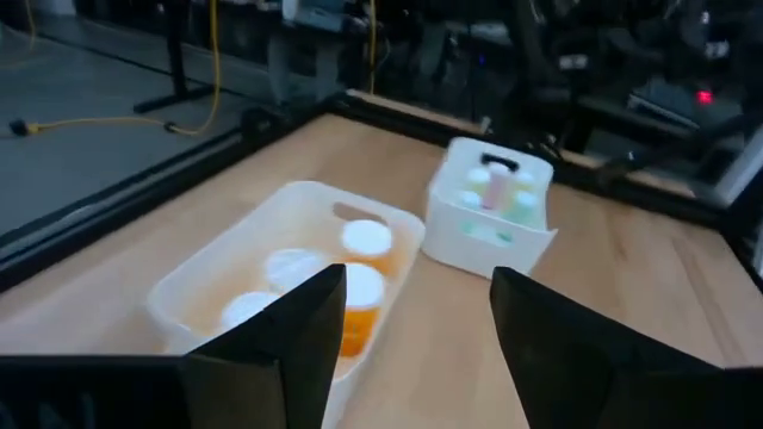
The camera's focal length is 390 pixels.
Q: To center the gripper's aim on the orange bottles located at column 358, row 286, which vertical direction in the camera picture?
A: down
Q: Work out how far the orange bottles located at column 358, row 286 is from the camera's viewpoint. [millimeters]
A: 296
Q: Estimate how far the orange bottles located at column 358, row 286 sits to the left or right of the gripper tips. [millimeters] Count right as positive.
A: -31
